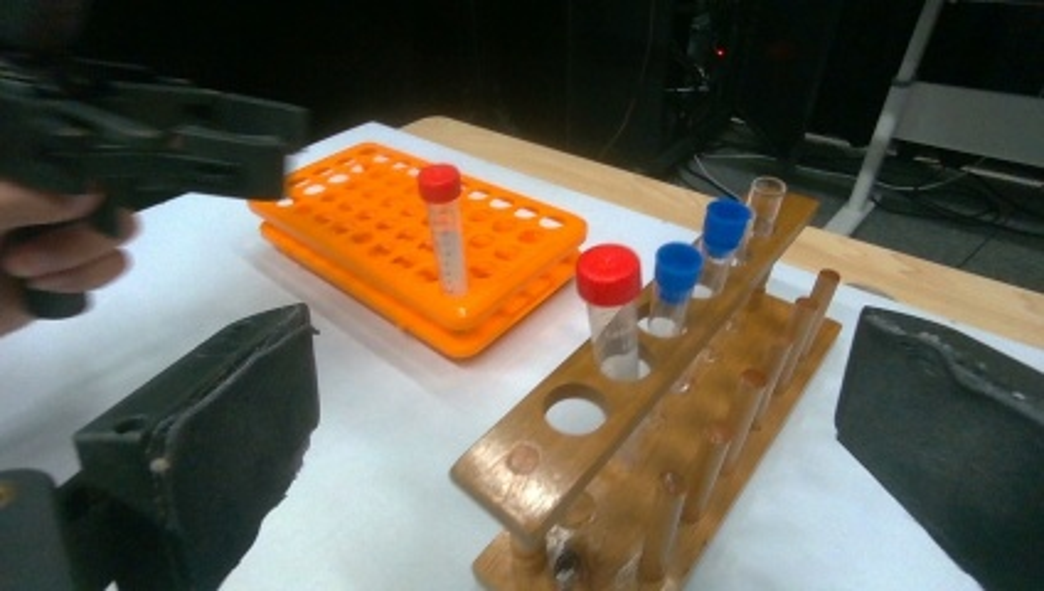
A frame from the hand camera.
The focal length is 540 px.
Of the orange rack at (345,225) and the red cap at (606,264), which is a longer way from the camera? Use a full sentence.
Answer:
Checking the orange rack at (345,225) against the red cap at (606,264), the farther from the camera turns out to be the orange rack.
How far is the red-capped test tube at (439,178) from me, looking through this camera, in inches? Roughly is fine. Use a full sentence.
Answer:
The z-distance from the camera to the red-capped test tube at (439,178) is 10 inches.
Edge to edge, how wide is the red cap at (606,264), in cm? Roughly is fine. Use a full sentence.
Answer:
The true width of the red cap at (606,264) is 2 centimetres.
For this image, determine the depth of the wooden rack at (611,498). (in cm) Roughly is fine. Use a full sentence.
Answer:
The range from the camera to the wooden rack at (611,498) is 23 centimetres.
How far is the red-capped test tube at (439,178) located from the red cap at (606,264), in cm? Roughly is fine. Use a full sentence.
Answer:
The vector from the red-capped test tube at (439,178) to the red cap at (606,264) has a length of 11 centimetres.
